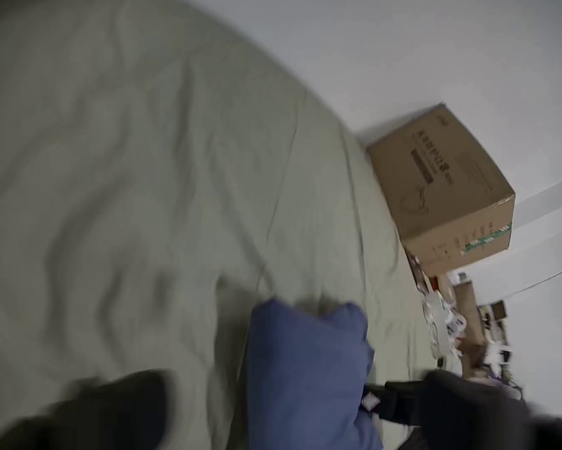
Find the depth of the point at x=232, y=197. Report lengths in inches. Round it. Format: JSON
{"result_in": 10}
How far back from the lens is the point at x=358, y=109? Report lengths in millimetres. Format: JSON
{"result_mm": 1019}
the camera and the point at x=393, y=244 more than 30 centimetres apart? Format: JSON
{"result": true}
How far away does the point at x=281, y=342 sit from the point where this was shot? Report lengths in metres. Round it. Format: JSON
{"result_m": 0.16}
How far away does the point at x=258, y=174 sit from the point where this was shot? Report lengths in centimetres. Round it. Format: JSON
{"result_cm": 31}
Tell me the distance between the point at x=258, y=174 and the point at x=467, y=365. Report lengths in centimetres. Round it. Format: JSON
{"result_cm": 192}
